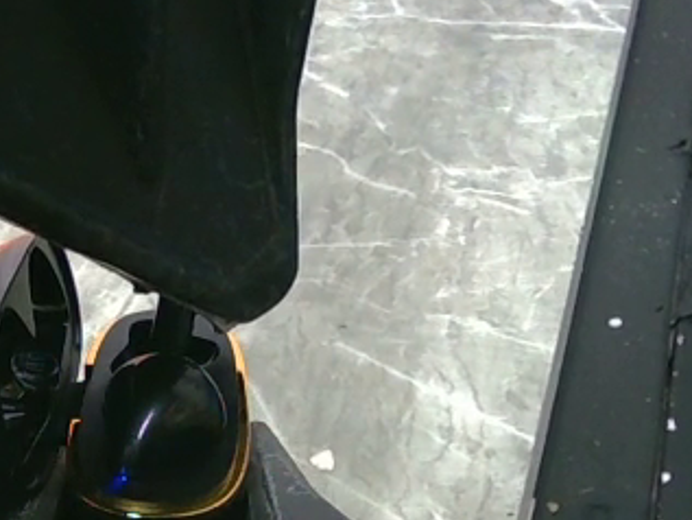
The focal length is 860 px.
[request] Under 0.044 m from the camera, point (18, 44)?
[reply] No
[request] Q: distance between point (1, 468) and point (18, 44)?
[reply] The actual distance between point (1, 468) and point (18, 44) is close to 0.048 m.
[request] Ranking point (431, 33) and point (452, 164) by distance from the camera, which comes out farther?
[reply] Between point (431, 33) and point (452, 164), the greater distance from the camera belongs to point (431, 33).
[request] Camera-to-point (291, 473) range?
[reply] The range from the camera to point (291, 473) is 0.115 m.
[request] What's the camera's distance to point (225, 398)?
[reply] From the lens, point (225, 398) is about 0.110 m away.
